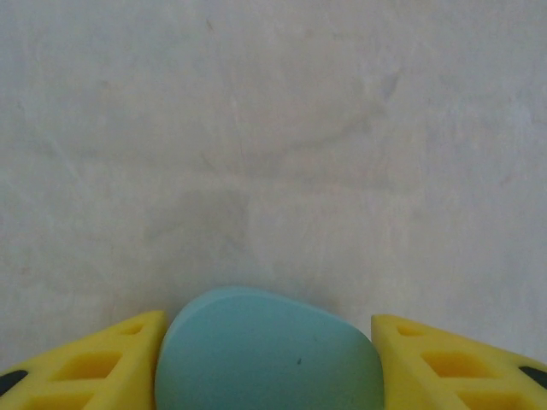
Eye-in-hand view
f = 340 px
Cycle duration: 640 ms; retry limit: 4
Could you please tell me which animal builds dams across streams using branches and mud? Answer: Beavers build dams across streams using branches and mud.
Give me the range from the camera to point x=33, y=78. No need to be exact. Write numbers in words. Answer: nine centimetres
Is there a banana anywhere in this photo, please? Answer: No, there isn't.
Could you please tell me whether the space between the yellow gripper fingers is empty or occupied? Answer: Occupied
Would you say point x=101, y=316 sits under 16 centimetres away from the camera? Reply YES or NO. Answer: YES
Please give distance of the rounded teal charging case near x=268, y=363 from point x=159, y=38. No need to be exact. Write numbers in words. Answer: ten centimetres
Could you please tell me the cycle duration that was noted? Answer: The cycle duration noted is 640 ms.
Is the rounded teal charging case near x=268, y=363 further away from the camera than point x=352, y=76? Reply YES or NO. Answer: NO
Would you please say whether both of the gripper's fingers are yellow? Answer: Yes, both are yellow.
